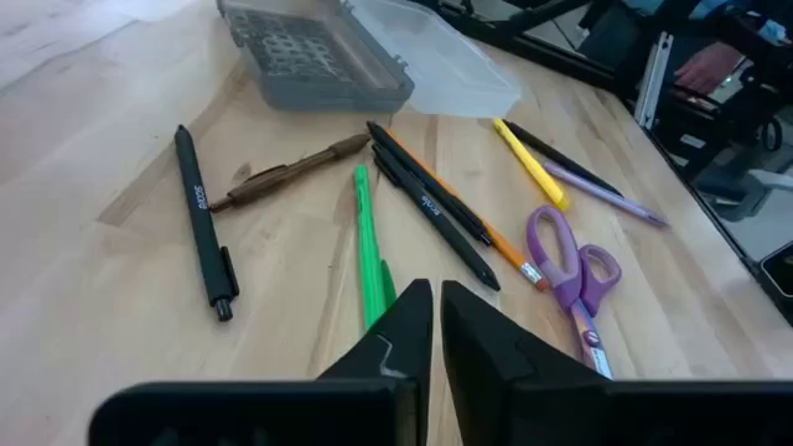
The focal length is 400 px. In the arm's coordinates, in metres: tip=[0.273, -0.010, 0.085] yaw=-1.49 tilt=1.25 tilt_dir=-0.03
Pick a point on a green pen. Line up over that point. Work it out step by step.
Green pen: at (378, 286)
Spot straight below the gripper: (354, 434)
Error right in the picture ≈ 0.004 m
Error up in the picture ≈ 0.073 m
Picture right, in the arm's axes = (cos(yaw), sin(yaw)) = (cos(-1.49), sin(-1.49)) = (0.081, -0.997)
Picture up, in the arm's axes = (-sin(yaw), cos(yaw)) = (0.997, 0.081)
Move = error right · picture right + error up · picture up = 0.004 · (0.081, -0.997) + 0.073 · (0.997, 0.081) = (0.073, 0.002) m
Goal = tip + move = (0.273, -0.010) + (0.073, 0.002) = (0.346, -0.008) m
Length of the move = √(0.073² + 0.002²) = 0.073 m
Already lined up (within 0.02 m)? 0.073 ≥ 0.02, so no
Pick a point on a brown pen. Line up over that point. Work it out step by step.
Brown pen: at (260, 185)
Spot straight below the gripper: (354, 434)
Error right in the picture ≈ -0.074 m
Error up in the picture ≈ 0.129 m
Picture right, in the arm's axes = (cos(yaw), sin(yaw)) = (cos(-1.49), sin(-1.49)) = (0.081, -0.997)
Picture up, in the arm's axes = (-sin(yaw), cos(yaw)) = (0.997, 0.081)
Move = error right · picture right + error up · picture up = -0.074 · (0.081, -0.997) + 0.129 · (0.997, 0.081) = (0.123, 0.084) m
Goal = tip + move = (0.273, -0.010) + (0.123, 0.084) = (0.396, 0.074) m
Length of the move = √(0.123² + 0.084²) = 0.149 m
Already lined up (within 0.02 m)? 0.149 ≥ 0.02, so no
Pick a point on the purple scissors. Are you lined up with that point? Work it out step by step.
Purple scissors: at (579, 289)
Spot straight below the gripper: (354, 434)
Error right in the picture ≈ 0.139 m
Error up in the picture ≈ 0.105 m
Picture right, in the arm's axes = (cos(yaw), sin(yaw)) = (cos(-1.49), sin(-1.49)) = (0.081, -0.997)
Picture up, in the arm's axes = (-sin(yaw), cos(yaw)) = (0.997, 0.081)
Move = error right · picture right + error up · picture up = 0.139 · (0.081, -0.997) + 0.105 · (0.997, 0.081) = (0.116, -0.130) m
Goal = tip + move = (0.273, -0.010) + (0.116, -0.130) = (0.389, -0.140) m
Length of the move = √(0.116² + (-0.130)²) = 0.174 m
Lined up (within 0.02 m)? 0.174 ≥ 0.02, so no
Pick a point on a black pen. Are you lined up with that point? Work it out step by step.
Black pen: at (394, 172)
Spot straight below the gripper: (354, 434)
Error right in the picture ≈ 0.008 m
Error up in the picture ≈ 0.176 m
Picture right, in the arm's axes = (cos(yaw), sin(yaw)) = (cos(-1.49), sin(-1.49)) = (0.081, -0.997)
Picture up, in the arm's axes = (-sin(yaw), cos(yaw)) = (0.997, 0.081)
Move = error right · picture right + error up · picture up = 0.008 · (0.081, -0.997) + 0.176 · (0.997, 0.081) = (0.176, 0.006) m
Goal = tip + move = (0.273, -0.010) + (0.176, 0.006) = (0.449, -0.004) m
Length of the move = √(0.176² + 0.006²) = 0.176 m
Lined up (within 0.02 m)? 0.176 ≥ 0.02, so no
